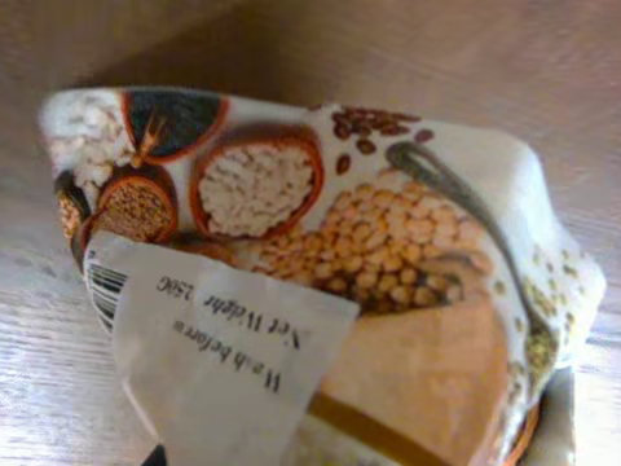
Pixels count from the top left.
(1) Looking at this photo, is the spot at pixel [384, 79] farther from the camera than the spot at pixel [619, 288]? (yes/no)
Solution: No.
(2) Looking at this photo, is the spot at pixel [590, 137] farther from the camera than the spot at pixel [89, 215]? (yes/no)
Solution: Yes.
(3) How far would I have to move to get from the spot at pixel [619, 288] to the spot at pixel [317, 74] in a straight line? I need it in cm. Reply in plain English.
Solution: The real-world distance between the spot at pixel [619, 288] and the spot at pixel [317, 74] is approximately 10.6 cm.
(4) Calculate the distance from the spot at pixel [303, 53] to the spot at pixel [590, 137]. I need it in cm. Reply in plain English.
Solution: The real-world distance between the spot at pixel [303, 53] and the spot at pixel [590, 137] is approximately 7.2 cm.
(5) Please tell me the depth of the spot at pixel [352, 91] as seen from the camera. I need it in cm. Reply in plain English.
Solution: The distance from the camera to the spot at pixel [352, 91] is 9.1 cm.
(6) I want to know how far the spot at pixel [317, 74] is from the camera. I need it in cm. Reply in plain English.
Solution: The distance from the camera to the spot at pixel [317, 74] is 8.8 cm.
